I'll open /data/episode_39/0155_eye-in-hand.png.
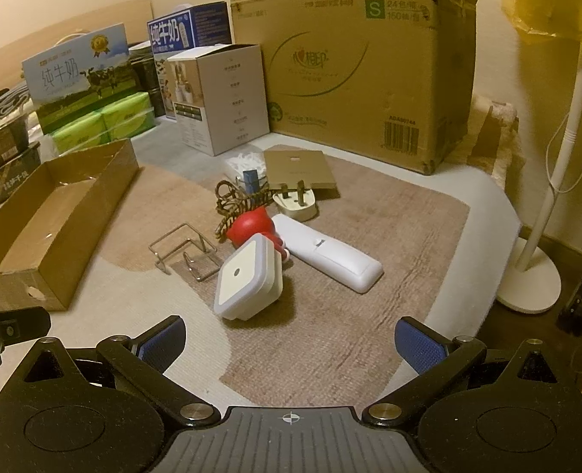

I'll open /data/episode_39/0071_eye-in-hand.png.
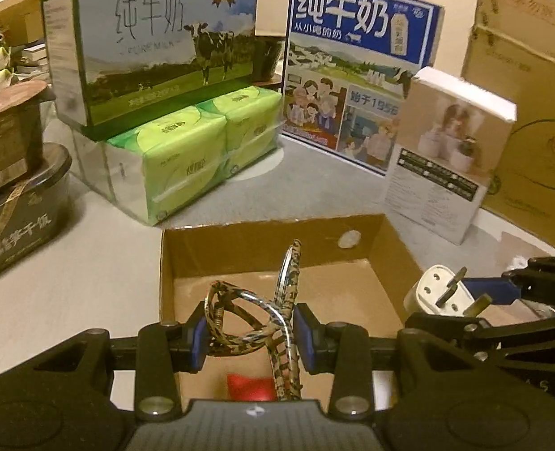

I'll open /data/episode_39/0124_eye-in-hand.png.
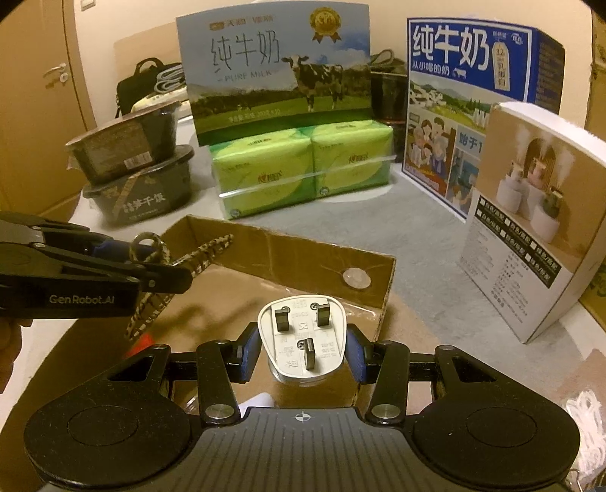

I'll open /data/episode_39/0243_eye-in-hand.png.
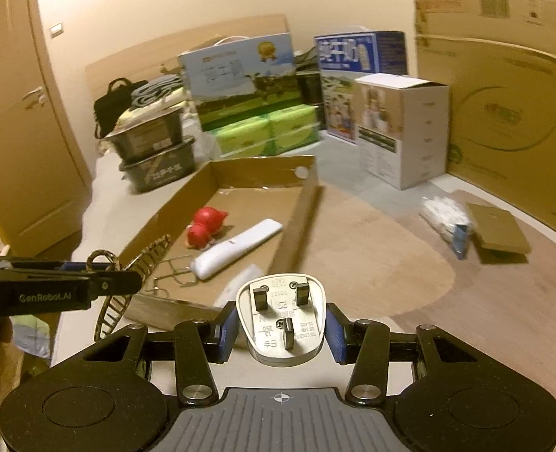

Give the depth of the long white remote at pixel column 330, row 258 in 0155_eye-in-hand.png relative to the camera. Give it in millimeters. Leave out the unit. 308
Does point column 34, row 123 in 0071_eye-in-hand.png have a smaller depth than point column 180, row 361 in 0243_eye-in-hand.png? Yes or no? No
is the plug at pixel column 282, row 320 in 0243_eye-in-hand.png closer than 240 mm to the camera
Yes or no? Yes
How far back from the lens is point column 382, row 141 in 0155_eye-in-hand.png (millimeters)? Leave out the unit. 461
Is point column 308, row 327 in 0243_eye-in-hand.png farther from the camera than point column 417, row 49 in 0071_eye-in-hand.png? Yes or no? No
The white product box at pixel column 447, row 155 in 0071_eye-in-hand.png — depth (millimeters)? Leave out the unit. 353
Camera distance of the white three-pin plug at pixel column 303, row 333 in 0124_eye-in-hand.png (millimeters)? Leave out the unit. 133
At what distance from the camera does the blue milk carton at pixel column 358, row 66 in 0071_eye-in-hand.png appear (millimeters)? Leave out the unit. 434
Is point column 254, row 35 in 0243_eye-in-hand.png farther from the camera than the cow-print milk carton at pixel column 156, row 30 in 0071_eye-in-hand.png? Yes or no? Yes
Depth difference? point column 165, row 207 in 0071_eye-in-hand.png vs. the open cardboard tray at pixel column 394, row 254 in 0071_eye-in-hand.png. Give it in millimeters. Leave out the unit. 53
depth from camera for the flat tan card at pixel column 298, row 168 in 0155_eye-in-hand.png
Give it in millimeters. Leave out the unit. 418
